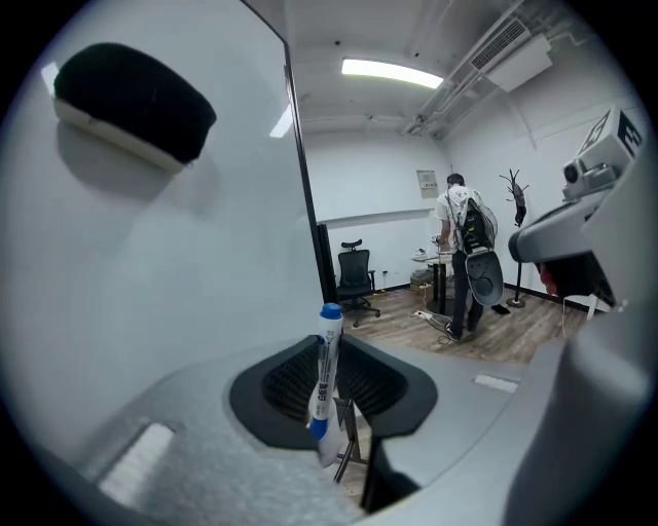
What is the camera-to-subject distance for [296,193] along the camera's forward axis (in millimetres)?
237

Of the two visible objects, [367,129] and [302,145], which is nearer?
[302,145]

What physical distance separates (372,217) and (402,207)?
65.0cm

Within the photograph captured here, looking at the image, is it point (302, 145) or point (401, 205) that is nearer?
point (302, 145)

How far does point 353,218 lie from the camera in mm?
2681

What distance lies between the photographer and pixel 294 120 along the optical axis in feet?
0.794

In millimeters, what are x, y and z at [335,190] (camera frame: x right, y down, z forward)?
(110, -1251, 2602)

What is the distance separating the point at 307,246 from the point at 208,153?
0.605 ft

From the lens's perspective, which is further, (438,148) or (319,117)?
(438,148)

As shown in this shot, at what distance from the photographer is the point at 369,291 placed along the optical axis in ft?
7.165

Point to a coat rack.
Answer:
(519,199)

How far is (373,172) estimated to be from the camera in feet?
8.515

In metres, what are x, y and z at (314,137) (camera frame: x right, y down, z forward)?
(-0.289, -2.339, 2.451)

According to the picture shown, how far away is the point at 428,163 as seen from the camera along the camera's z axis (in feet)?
8.577

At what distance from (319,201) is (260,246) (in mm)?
2653

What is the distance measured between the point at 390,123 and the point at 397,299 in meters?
3.317

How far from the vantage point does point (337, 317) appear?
4.32 inches

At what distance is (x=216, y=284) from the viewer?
0.111m
